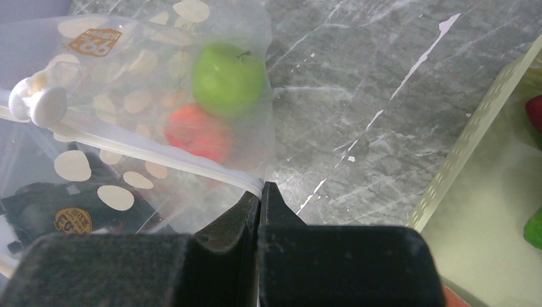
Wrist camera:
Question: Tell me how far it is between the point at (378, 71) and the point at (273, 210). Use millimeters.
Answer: Close to 253 millimeters.

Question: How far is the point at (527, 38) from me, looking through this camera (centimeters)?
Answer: Somewhere near 25.0 centimeters.

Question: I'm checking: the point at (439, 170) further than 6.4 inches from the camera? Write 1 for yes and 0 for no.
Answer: 1

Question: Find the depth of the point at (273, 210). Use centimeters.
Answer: It's about 9.9 centimeters away.

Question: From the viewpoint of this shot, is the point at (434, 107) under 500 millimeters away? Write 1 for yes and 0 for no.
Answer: 1

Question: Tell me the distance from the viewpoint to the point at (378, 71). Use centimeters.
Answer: 29.8 centimeters.

